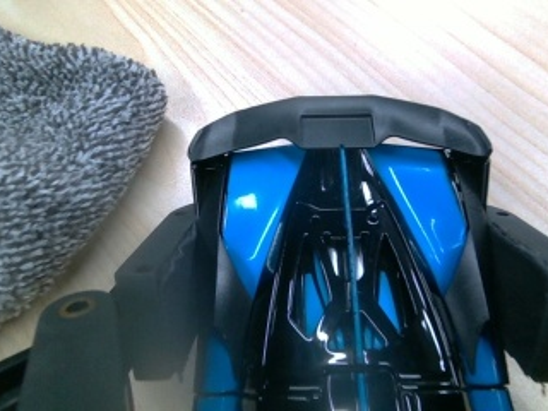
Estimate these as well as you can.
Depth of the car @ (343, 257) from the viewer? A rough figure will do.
7 centimeters.

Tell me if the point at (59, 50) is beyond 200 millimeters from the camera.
Nope.

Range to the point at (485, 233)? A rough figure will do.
7 centimeters.

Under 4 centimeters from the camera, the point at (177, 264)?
Nope.

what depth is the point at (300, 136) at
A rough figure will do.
8 centimeters.

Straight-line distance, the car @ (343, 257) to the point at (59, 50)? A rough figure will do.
9 centimeters.

